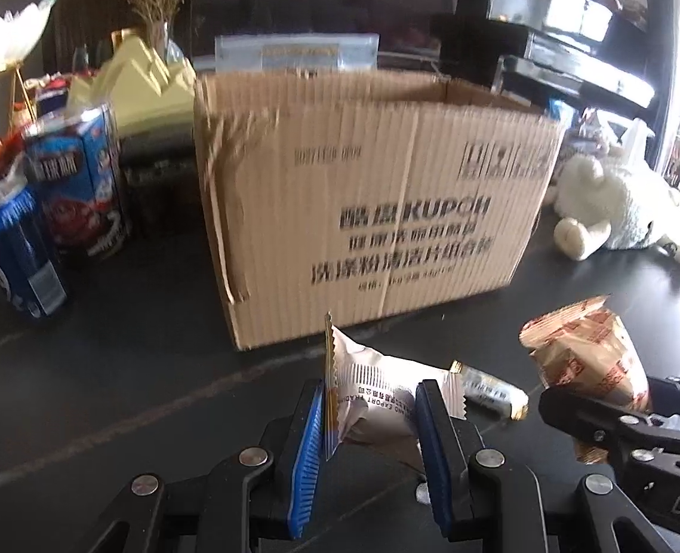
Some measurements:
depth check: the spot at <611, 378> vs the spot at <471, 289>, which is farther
the spot at <471, 289>
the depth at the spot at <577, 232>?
0.328 meters
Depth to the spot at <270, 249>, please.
0.190 meters
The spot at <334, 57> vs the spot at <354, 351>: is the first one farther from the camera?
yes
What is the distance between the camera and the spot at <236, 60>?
0.370 meters
